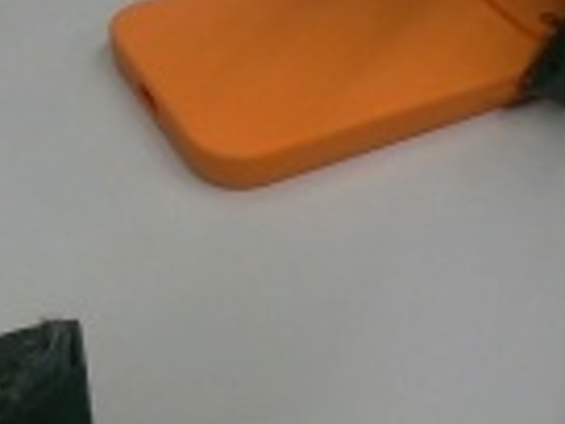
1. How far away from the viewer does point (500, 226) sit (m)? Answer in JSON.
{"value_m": 0.224}
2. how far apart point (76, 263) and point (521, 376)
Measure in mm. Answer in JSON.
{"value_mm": 103}
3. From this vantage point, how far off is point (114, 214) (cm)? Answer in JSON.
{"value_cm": 22.6}
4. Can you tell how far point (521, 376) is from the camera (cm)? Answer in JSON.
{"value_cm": 19.1}
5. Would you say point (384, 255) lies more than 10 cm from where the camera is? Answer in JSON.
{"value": true}
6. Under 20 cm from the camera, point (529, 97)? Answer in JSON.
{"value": false}
